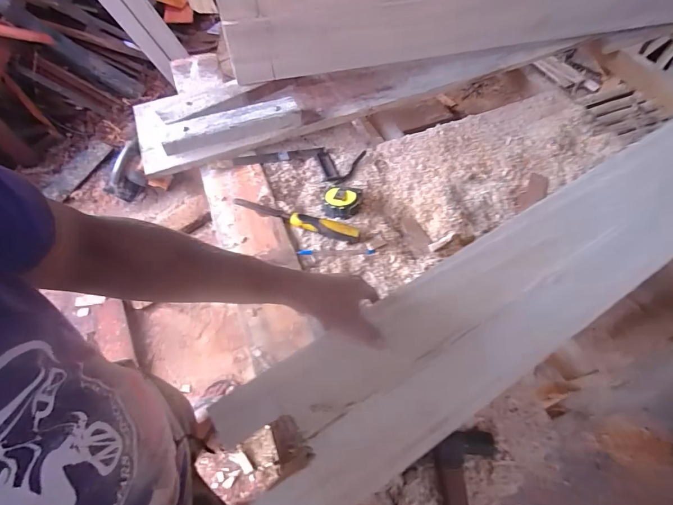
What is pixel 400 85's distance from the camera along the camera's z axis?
869 mm

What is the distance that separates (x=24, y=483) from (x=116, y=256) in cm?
20.6

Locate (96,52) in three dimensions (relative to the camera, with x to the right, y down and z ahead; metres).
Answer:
(-1.429, -1.192, 2.160)

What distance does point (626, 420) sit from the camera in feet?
3.916

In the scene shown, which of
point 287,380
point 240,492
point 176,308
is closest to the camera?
point 287,380

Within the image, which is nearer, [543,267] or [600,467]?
[543,267]

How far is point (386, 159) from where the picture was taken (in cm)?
79.6

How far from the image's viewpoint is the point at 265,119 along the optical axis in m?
0.766

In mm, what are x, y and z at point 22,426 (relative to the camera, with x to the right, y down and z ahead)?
(-198, 110, 229)

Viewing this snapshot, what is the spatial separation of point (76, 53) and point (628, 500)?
3.084 metres

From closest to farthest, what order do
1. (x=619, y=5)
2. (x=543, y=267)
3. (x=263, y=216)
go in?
(x=543, y=267) → (x=263, y=216) → (x=619, y=5)

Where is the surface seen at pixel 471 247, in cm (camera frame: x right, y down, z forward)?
(18.8, -0.7, 50.4)

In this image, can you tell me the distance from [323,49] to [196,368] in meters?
1.143

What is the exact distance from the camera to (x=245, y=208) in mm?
682

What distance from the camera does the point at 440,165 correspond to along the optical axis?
774 mm

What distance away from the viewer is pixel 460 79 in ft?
2.988

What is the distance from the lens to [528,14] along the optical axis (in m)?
0.832

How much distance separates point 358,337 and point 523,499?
1071mm

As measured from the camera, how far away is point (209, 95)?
0.806m

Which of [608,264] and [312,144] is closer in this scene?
[608,264]

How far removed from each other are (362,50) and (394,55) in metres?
0.089

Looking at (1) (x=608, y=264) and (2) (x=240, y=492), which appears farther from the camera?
(2) (x=240, y=492)
